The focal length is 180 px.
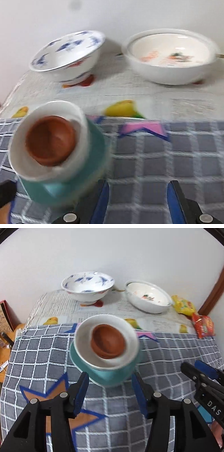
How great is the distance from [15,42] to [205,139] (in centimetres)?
59.2

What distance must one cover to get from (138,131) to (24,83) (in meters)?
0.39

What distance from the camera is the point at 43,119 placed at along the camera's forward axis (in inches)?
9.63

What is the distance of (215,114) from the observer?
0.27m

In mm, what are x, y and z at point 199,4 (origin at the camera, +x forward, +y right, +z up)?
(339, 200, 280)

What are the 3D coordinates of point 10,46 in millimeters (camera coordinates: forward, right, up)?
(494, -344, 230)

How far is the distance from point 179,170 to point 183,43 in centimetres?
31.8

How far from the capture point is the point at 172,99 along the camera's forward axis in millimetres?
310

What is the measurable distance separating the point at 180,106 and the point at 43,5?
0.44 meters

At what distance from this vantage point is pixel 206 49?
33.6cm

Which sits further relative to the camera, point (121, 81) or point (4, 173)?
point (121, 81)

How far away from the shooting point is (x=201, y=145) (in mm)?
238

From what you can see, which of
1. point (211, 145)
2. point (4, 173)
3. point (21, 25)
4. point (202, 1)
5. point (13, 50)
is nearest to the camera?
point (211, 145)

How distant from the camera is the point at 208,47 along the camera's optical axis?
331 millimetres

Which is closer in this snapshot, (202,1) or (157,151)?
(157,151)

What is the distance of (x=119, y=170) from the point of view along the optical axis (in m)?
0.24

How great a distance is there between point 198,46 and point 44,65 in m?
0.38

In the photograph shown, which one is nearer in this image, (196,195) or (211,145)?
(196,195)

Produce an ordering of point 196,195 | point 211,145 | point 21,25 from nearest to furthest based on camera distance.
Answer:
1. point 196,195
2. point 211,145
3. point 21,25

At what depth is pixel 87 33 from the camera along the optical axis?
435 millimetres

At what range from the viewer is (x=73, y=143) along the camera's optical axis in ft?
0.74

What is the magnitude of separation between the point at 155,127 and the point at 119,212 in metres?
0.15

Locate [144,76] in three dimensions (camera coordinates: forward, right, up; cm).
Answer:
(33.5, 6.1, 7.1)
